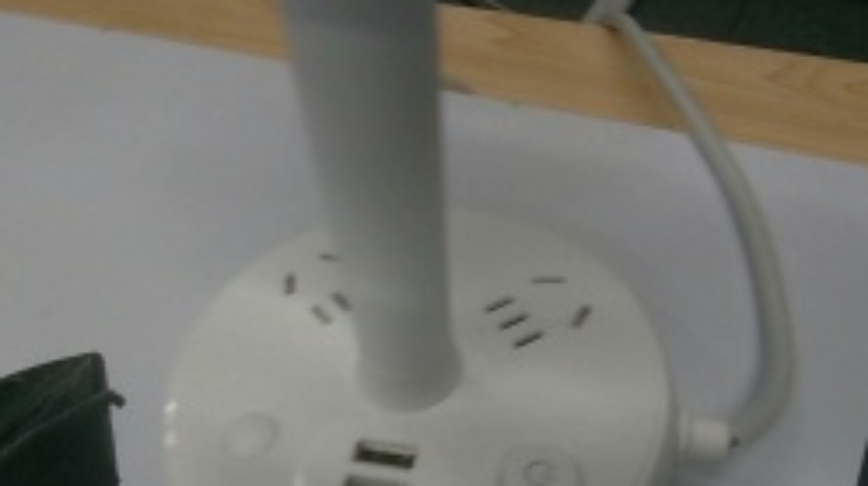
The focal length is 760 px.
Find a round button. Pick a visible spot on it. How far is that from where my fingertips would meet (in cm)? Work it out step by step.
Where the fingertips would meet: pixel (465, 386), depth ≈ 11.2 cm
Round button: pixel (537, 473), depth ≈ 15.4 cm
Ahead = object depth − fingertip depth = 15.4 − 11.2 = 4.2 cm
Right of the fingertips ≈ 1.8 cm
Down from the fingertips ≈ 2.0 cm
Distance = √(ahead² + right² + down²) = √(4.2² + 1.8² + 2.0²) = 5.0 cm
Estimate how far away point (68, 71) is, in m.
0.332
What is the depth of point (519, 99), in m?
0.322
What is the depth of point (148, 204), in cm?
26.8
